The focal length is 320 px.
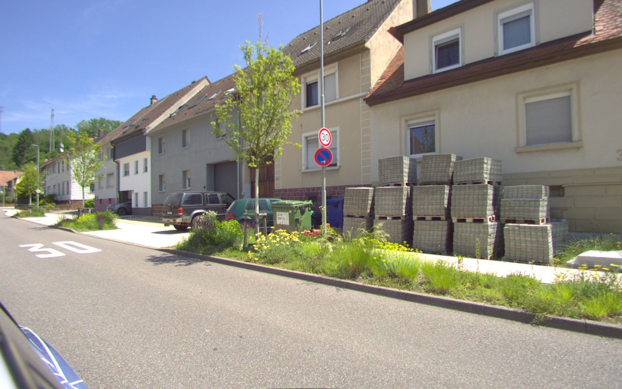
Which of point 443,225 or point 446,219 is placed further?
point 446,219

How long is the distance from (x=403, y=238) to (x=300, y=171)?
756 cm

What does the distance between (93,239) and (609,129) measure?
17.5m

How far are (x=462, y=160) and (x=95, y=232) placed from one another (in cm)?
1639

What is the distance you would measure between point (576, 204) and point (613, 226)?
892 millimetres

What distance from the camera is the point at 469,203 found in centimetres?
767

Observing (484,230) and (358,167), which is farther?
(358,167)

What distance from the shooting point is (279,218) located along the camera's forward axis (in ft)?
36.5

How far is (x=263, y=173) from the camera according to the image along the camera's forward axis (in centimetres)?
1784

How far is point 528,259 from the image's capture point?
6761 millimetres

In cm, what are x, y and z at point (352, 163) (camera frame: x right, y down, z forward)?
(192, -120, 1342)

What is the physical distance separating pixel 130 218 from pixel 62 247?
53.3ft

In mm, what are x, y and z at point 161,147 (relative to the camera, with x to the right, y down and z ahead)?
(-11399, -3495, 25389)

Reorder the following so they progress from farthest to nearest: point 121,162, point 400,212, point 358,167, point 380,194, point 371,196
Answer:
point 121,162
point 358,167
point 380,194
point 371,196
point 400,212

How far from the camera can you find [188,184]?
2295cm

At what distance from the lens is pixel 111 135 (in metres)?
37.2

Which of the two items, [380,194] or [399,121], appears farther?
[399,121]

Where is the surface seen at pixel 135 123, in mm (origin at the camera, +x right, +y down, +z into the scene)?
(-17537, -6963, 33181)

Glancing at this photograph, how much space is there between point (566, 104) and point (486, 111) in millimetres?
1971

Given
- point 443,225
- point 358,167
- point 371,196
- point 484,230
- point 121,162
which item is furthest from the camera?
point 121,162

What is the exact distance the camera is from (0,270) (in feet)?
23.4

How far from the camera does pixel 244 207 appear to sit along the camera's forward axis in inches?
481

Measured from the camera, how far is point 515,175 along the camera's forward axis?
9.58 metres
